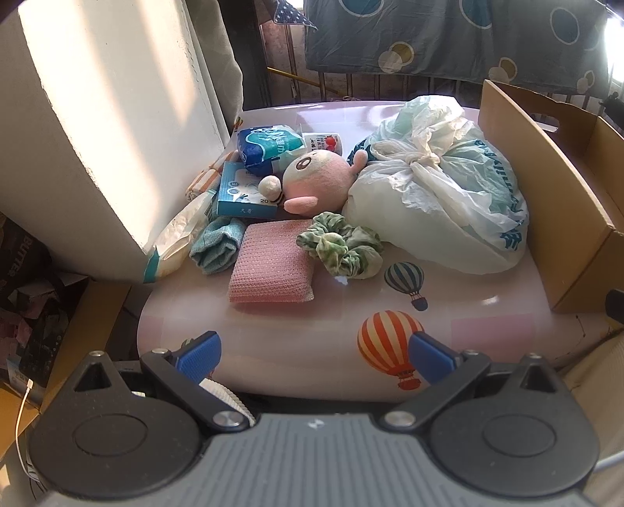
how far apart the blue-and-white soft pack @ (269, 146) and the blue tissue box @ (244, 191)
Use centimeters. Leave out the unit. Answer: 6.9
how far apart the knotted white plastic bag @ (437, 195) and the rolled teal cloth @ (217, 250)
Use centimeters. Leave out the unit. Answer: 23.3
how far apart the counter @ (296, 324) and the small cream ball @ (270, 188)
Use centimeters. Leave out the unit. Answer: 15.1
how far apart the pink plush toy @ (316, 179) and the cardboard box @ (546, 187)
Use centimeters. Leave out the unit. Answer: 26.3
how far apart the pink knitted cloth @ (273, 265) and the green-and-white scrunchie @ (339, 250)
Use centimeters. Leave out the unit. Answer: 6.9
Is the width of the green-and-white scrunchie above 17 cm? Write 1 for yes and 0 for no. Answer: 0
What's the depth to the cardboard box @ (546, 187) (centimeters)? Leave out the unit. Answer: 23.6
